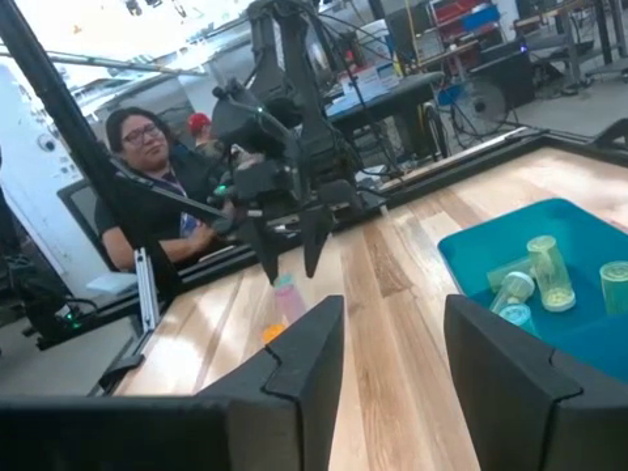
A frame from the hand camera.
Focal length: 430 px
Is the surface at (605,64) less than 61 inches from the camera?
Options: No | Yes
No
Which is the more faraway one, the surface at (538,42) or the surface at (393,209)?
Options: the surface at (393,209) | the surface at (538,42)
the surface at (538,42)
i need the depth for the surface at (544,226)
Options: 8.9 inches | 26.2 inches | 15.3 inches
15.3 inches
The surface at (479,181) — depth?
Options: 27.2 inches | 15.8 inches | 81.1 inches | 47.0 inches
27.2 inches
